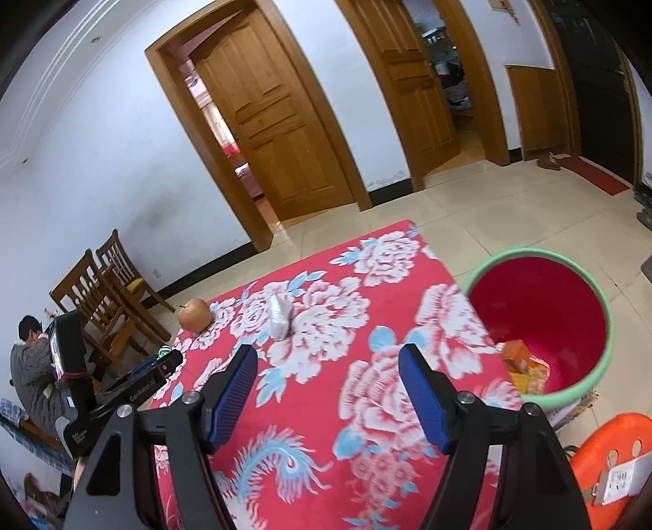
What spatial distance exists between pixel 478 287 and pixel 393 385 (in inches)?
8.15

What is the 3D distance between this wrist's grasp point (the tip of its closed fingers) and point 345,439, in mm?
144

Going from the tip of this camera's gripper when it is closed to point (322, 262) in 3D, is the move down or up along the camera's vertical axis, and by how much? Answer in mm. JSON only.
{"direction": "up", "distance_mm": 76}

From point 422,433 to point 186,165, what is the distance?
203.5 cm

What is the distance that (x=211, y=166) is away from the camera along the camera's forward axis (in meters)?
1.55

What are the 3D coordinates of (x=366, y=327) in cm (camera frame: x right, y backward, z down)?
(5.1, -31.1, 5.6)

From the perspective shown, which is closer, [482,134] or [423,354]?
[423,354]

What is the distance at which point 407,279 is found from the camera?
34.5cm

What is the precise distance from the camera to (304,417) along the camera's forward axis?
248mm

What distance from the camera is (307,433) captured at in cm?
23.1

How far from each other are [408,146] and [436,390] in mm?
1876

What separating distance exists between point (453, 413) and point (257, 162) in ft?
7.54

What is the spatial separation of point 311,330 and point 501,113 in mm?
2241

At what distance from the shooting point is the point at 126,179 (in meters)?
1.48

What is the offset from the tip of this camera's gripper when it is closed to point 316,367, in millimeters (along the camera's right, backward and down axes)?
(-14, -167, 67)

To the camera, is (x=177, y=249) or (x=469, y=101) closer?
(x=177, y=249)

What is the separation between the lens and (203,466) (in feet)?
0.16

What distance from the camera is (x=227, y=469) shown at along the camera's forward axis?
0.22m

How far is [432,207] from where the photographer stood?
1521mm

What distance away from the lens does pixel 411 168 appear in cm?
165.4

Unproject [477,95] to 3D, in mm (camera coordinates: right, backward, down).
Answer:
(1253, -1347, -1563)

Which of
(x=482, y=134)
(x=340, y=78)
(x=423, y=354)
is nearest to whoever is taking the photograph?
(x=423, y=354)

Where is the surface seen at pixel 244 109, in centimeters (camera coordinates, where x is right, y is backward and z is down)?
(-67.8, -162.2, -143.9)

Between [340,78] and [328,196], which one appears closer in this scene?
[340,78]

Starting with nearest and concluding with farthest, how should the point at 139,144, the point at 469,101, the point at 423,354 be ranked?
the point at 423,354 < the point at 139,144 < the point at 469,101

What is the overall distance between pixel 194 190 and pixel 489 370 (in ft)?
6.71

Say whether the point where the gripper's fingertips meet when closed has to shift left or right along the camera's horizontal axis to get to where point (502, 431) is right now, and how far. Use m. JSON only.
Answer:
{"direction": "right", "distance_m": 0.059}
